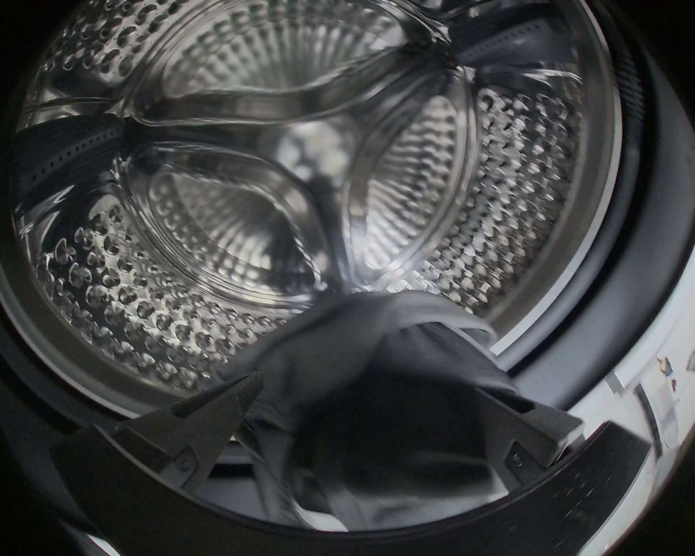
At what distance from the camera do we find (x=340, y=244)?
278 mm

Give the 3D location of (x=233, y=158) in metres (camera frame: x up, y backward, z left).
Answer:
(0.137, -0.176, 0.132)

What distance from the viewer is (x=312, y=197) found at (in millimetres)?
229

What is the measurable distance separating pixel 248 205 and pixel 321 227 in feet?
0.343

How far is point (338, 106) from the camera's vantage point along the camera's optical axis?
156 millimetres

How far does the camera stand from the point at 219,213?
21.6 cm

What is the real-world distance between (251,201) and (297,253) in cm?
9.9

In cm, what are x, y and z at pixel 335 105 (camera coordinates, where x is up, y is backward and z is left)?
(18.1, -15.5, 1.2)

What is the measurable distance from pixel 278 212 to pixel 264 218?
0.022 meters

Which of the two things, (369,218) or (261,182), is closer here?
(261,182)

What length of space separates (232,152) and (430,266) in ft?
1.031

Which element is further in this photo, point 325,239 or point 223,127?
point 325,239

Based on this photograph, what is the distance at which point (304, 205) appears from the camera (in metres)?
0.235

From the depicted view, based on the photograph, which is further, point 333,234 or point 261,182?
point 333,234

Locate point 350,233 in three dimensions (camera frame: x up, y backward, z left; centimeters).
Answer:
(6.4, -27.0, -0.6)

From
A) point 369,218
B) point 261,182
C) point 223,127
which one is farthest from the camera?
point 369,218

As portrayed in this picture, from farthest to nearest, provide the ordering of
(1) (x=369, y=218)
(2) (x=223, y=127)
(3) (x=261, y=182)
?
1. (1) (x=369, y=218)
2. (3) (x=261, y=182)
3. (2) (x=223, y=127)

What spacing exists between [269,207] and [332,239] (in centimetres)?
9.9

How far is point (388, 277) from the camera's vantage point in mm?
338

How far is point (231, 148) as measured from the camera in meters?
0.167

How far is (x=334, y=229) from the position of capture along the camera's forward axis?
0.263 metres

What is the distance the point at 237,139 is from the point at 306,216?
129 mm

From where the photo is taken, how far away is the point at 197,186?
0.611 ft
